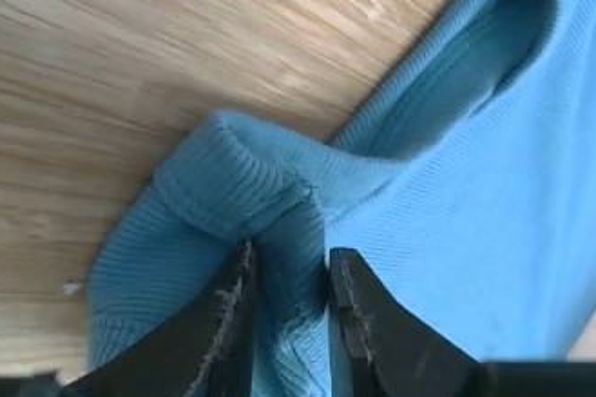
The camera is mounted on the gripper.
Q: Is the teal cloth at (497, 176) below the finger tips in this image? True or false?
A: False.
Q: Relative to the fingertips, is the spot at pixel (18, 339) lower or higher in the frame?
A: Lower.
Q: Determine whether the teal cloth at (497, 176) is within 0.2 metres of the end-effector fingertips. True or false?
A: True.
